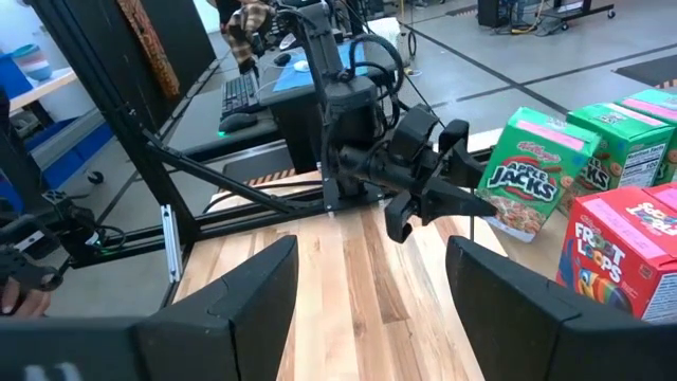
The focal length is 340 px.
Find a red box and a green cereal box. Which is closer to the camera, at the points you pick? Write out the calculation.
Red box: at (619, 250), depth ≈ 20.8 cm
Green cereal box: at (544, 149), depth ≈ 31.2 cm
Depths: 20.8 < 31.2
Closer to the camera: red box
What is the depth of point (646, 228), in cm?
20.5
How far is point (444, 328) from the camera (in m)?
0.468
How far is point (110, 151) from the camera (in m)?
3.507
